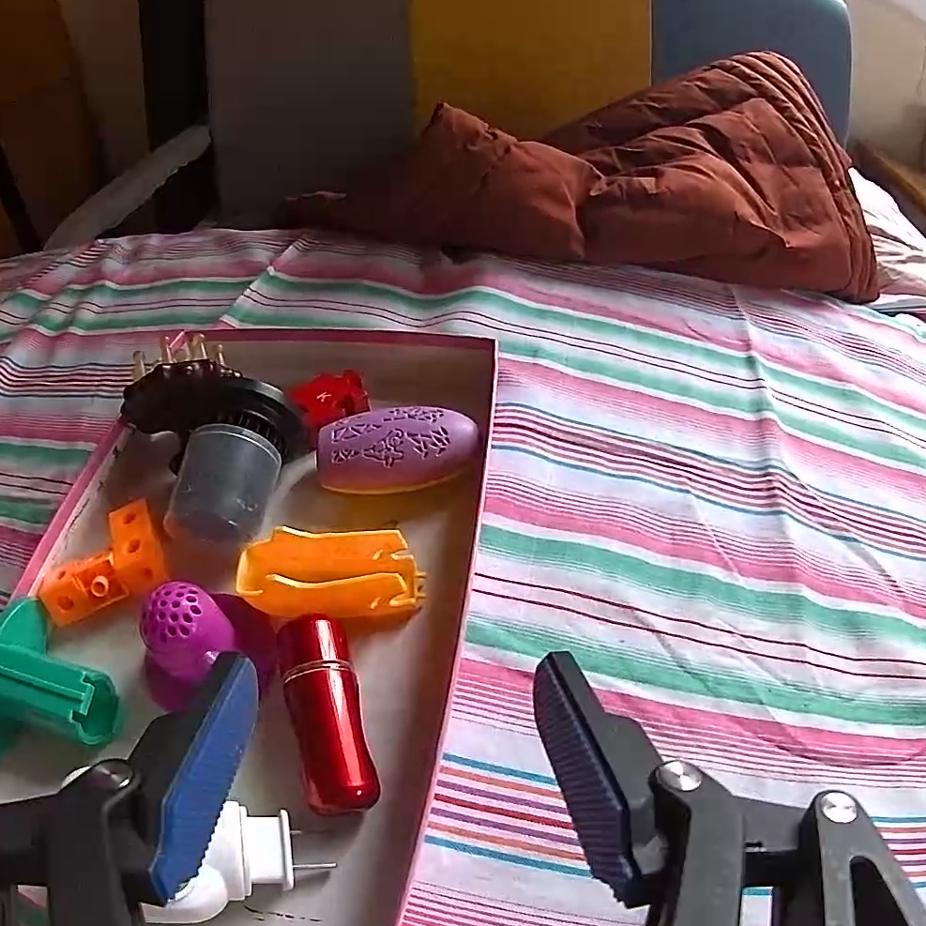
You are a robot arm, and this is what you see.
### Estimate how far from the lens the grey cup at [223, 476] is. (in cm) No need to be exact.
23 centimeters

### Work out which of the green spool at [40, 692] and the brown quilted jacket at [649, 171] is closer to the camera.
the green spool

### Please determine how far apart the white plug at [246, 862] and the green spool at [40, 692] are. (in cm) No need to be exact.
10 centimeters

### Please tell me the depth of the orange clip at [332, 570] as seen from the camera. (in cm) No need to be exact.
22 centimeters

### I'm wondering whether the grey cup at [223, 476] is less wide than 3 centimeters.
nope

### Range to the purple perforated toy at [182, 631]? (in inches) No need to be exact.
7 inches

